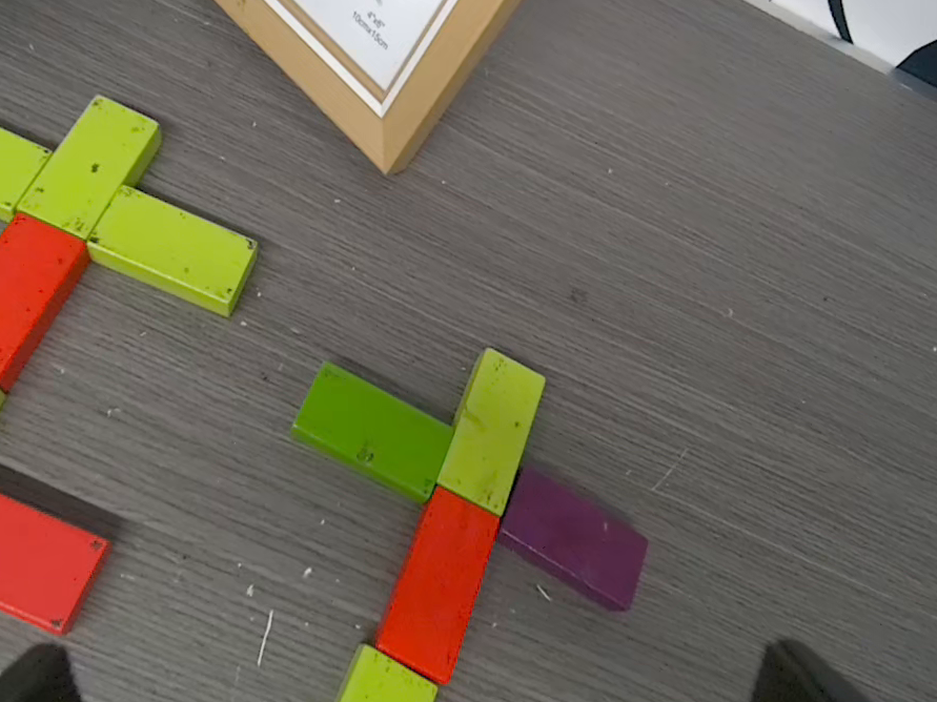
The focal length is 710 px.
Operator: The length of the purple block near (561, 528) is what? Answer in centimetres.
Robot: 5.9 centimetres
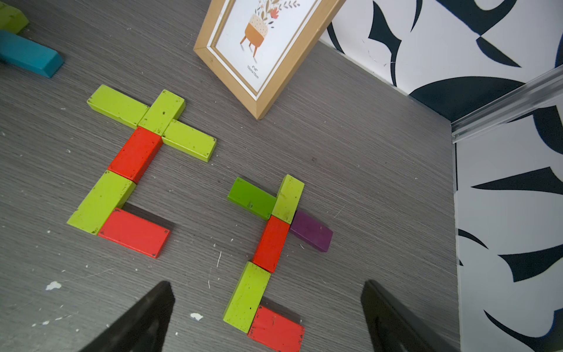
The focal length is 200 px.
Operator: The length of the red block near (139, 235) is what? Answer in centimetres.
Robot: 6.1 centimetres
